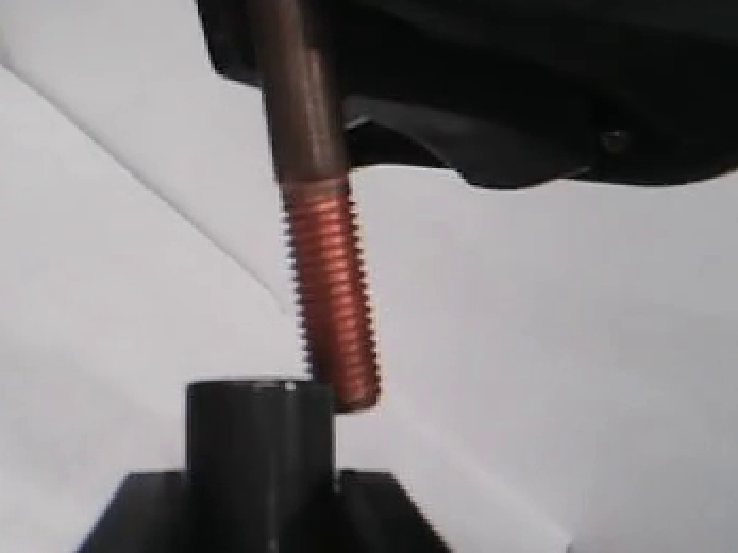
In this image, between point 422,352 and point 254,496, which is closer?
point 254,496

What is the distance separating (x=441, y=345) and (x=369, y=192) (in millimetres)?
124

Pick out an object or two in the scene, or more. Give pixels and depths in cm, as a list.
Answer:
- sleeve (256, 445): 11.2 cm
- bolt (298, 124): 12.8 cm

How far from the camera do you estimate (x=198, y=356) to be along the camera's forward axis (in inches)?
27.29

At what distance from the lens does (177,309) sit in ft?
2.37

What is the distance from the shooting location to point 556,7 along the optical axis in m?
0.13

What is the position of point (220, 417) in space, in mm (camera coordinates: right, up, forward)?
(-16, -15, 114)

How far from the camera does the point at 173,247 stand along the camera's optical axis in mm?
780

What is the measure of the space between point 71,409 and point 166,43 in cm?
32.3

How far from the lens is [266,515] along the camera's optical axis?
0.11 meters

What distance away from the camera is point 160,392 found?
0.64 m

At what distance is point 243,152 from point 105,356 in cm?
22.3

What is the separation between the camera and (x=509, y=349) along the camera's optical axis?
763mm

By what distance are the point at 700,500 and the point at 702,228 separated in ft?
0.63

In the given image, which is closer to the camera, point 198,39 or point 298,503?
point 298,503

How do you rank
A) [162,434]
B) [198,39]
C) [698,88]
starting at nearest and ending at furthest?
[698,88]
[162,434]
[198,39]

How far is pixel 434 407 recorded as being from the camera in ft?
2.61

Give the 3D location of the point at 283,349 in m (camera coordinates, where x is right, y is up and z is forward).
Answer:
(-0.063, -0.054, 0.773)
